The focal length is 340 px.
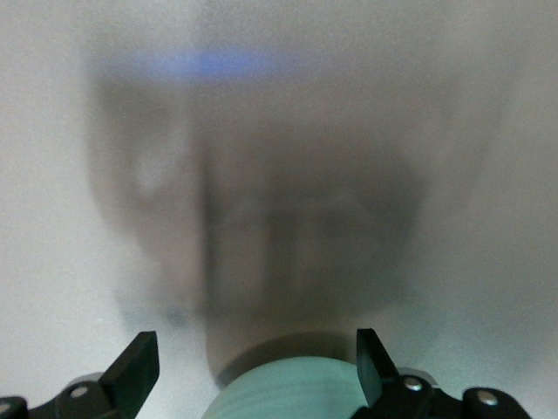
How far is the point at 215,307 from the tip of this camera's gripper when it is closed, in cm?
2.8

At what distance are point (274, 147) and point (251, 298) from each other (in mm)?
82

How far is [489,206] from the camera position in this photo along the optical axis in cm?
15.6

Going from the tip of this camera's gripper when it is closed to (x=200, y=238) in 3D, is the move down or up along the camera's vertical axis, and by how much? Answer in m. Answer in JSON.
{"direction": "up", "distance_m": 0.047}

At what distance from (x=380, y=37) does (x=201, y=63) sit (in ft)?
0.206

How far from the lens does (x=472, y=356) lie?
213 mm

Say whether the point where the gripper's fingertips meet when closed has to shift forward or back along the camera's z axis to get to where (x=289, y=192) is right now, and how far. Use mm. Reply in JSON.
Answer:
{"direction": "back", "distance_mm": 19}

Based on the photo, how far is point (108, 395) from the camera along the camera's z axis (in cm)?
10.9

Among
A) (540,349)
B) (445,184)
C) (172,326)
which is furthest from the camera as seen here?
(540,349)

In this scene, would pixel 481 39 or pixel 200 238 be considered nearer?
pixel 481 39

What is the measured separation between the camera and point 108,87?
0.119 meters

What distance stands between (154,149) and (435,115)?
0.111 meters

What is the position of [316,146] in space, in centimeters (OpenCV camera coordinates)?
(1.4, -2.6, 13.5)

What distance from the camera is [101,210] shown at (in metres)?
0.143

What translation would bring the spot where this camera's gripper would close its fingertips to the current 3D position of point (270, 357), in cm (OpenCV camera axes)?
(0.5, 2.7, 3.6)

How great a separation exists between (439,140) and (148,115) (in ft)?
0.378

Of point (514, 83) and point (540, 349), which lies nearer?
point (514, 83)

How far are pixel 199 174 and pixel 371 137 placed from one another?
7.1cm

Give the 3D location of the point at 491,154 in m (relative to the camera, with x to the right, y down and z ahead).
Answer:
(0.089, -0.024, 0.142)

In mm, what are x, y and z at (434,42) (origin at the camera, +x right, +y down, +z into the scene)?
(54, -60, 118)

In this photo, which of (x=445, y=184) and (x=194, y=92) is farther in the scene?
(x=445, y=184)

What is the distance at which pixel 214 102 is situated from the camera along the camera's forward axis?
124 millimetres

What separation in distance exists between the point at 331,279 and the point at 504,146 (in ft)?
0.320

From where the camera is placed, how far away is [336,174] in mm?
142

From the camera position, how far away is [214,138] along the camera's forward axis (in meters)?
0.131

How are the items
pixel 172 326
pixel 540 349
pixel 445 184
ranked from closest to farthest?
pixel 445 184 < pixel 172 326 < pixel 540 349

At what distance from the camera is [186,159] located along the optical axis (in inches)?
5.29
